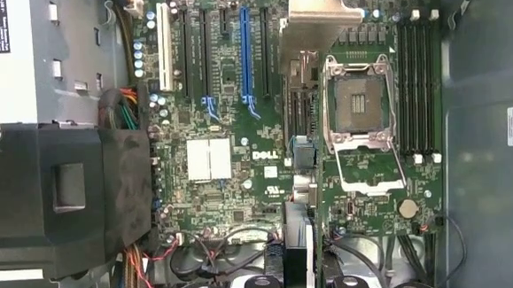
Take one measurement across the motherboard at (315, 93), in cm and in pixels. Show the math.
Physical size ≈ 30.4 cm
Opposite edges: (148, 100), (439, 89)
Size in pixels = √((439 − 148)² + (100 − 89)²) = 291 px
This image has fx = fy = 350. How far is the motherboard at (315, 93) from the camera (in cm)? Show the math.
Depth = focal length × physical size ÷ size in pixels = 350 × 30.4 ÷ 291 = 36.6 cm
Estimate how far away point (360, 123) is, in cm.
36.7
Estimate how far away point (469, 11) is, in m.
0.320
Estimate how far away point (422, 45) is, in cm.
36.7
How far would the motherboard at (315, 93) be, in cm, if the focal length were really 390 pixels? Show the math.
Depth = focal length × physical size ÷ size in pixels = 390 × 30.4 ÷ 291 = 40.7 cm
